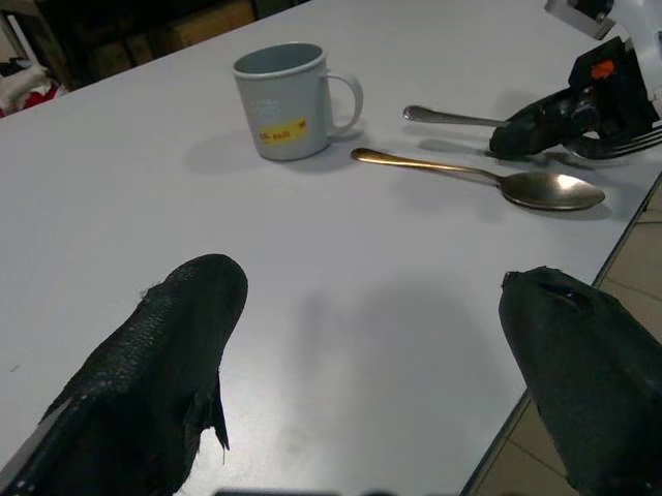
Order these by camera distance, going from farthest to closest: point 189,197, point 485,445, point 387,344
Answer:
1. point 189,197
2. point 387,344
3. point 485,445

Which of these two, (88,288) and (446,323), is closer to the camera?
(446,323)

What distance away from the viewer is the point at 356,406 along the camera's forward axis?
0.644ft

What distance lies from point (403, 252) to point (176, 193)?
0.657 feet

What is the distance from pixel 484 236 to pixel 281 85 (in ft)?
0.61

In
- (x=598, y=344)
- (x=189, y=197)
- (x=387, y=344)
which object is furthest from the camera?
(x=189, y=197)

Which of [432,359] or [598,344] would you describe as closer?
[598,344]

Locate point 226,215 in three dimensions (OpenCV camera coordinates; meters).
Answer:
(-0.083, -0.025, 0.319)

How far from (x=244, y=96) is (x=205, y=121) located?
0.13 meters

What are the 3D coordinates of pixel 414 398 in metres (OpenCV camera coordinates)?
(0.037, 0.071, 0.197)

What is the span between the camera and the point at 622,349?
0.07 m

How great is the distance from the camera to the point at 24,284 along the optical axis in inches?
11.00

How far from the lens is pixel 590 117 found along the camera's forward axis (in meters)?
0.26

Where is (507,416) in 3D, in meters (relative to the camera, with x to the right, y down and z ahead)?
(0.077, 0.075, 0.186)

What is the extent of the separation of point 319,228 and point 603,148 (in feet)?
0.65

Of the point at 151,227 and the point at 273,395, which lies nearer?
the point at 273,395

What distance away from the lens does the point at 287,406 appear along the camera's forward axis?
0.20 meters

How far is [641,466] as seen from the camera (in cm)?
6.1

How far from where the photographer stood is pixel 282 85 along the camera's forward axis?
1.049 ft

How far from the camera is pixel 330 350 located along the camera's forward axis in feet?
0.72

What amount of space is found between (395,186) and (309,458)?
0.21 m

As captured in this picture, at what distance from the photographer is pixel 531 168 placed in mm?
322
